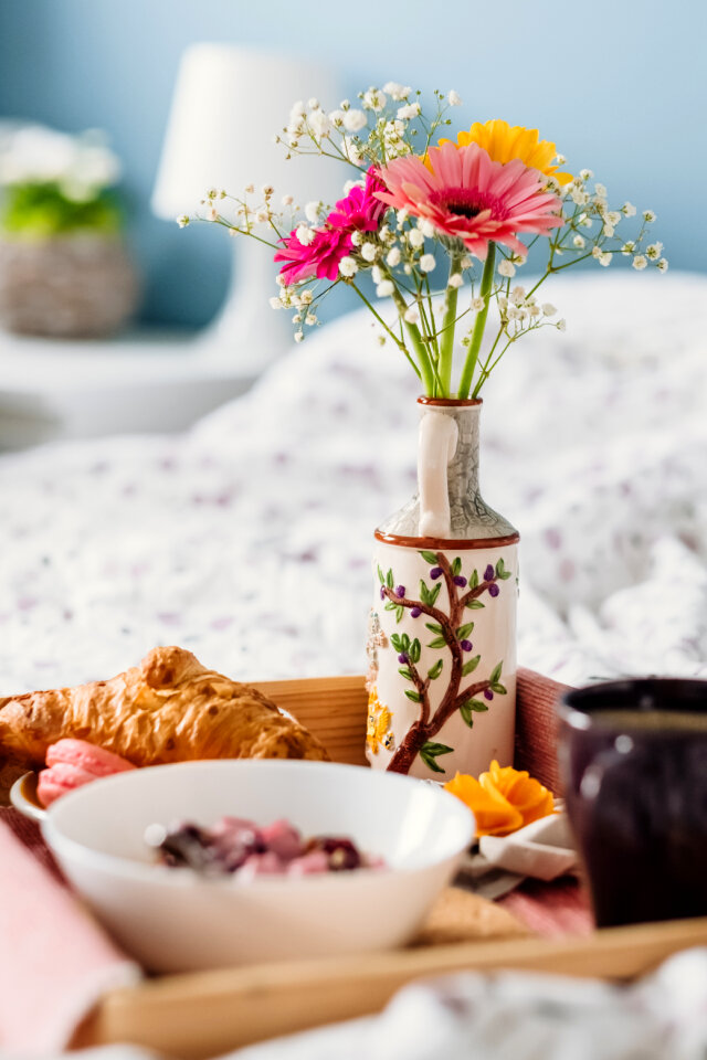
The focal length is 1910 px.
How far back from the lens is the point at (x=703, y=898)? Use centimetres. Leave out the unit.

71.6

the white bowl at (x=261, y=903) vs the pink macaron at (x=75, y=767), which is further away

pink macaron

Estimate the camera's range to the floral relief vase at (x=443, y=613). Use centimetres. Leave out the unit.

94.7

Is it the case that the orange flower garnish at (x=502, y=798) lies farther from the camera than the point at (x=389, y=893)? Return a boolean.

true

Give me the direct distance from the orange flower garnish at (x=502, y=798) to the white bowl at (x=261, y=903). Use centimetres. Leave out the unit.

22.9

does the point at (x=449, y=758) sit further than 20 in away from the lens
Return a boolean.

true

